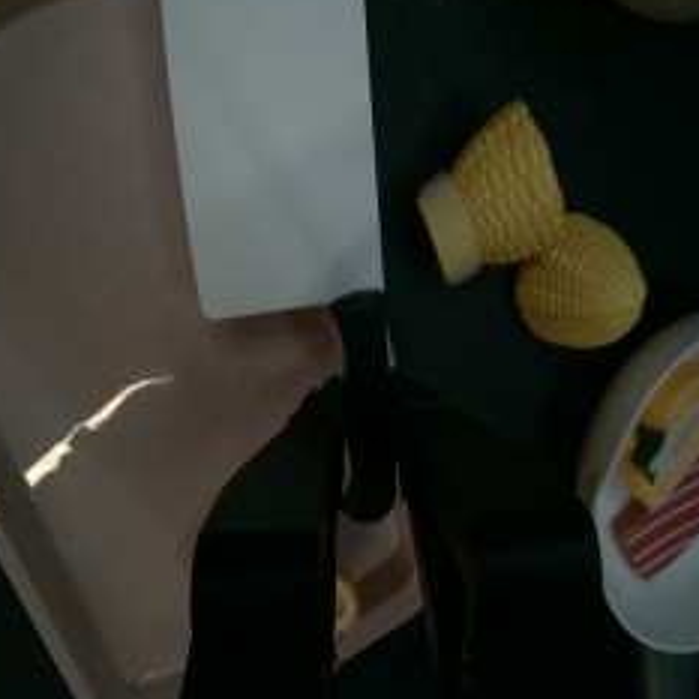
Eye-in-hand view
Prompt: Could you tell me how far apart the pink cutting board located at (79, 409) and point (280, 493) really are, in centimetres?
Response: approximately 11.5 cm

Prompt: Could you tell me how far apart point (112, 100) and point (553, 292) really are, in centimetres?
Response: approximately 16.1 cm

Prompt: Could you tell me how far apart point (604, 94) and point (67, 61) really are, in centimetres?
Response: approximately 18.9 cm

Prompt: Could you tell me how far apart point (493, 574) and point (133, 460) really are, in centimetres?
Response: approximately 14.1 cm

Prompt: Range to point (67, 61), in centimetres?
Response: approximately 14.2 cm

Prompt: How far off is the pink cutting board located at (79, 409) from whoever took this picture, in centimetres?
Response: approximately 16.3 cm

